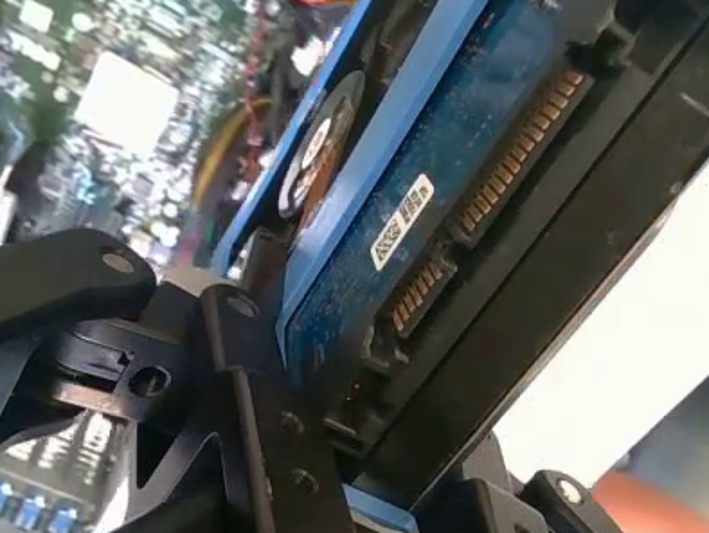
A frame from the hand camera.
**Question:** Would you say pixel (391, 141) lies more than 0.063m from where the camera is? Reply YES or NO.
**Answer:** YES

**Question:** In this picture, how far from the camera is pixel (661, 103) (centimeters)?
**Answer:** 8.5cm

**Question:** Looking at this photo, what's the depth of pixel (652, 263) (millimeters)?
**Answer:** 501mm

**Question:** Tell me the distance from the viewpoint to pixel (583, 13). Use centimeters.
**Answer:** 8.8cm

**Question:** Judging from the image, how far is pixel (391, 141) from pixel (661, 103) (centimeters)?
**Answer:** 4.2cm

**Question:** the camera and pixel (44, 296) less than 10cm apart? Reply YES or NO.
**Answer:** YES

